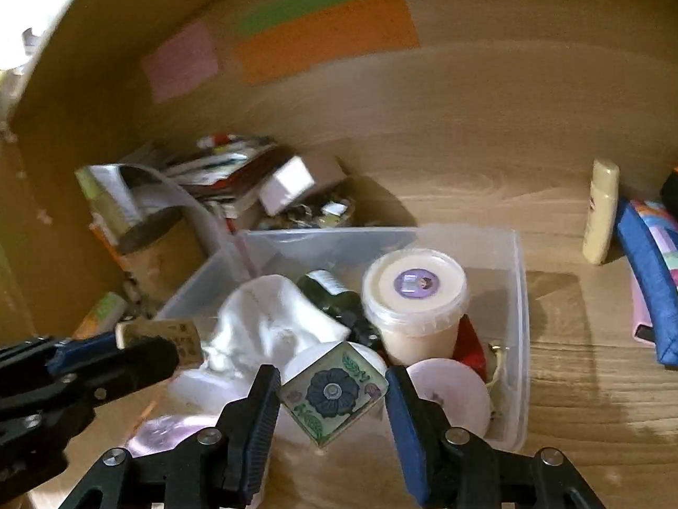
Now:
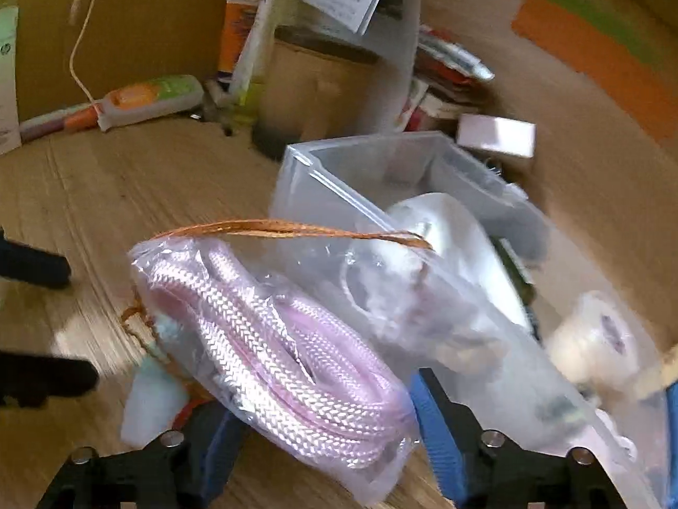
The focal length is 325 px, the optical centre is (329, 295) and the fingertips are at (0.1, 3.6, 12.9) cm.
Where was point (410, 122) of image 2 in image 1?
[231, 229]
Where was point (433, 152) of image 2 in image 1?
[247, 244]
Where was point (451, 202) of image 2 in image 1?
[255, 284]
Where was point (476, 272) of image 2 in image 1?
[286, 322]
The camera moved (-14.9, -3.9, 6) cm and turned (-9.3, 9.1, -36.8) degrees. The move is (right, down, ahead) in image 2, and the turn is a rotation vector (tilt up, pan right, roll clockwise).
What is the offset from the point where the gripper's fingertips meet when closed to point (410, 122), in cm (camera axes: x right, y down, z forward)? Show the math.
Same point in image 1: (231, 229)
Lens distortion: too large to triangulate
Depth ~ 25.0 cm
Right of the camera ~ 7.1 cm
Down from the camera ~ -15.1 cm
Offset = (right, down, depth) - fingertips = (7.1, -15.1, 25.0) - (0.1, 3.6, 12.9) = (7.0, -18.7, 12.1) cm
Between the fingers? no
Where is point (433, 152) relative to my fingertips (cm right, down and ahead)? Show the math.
Same point in image 1: (247, 244)
Lens distortion: too large to triangulate
Depth ~ 22.5 cm
Right of the camera ~ 8.0 cm
Down from the camera ~ -11.0 cm
Offset = (right, down, depth) - fingertips = (8.0, -11.0, 22.5) - (0.1, 3.6, 12.9) = (7.9, -14.6, 9.6) cm
Between the fingers? no
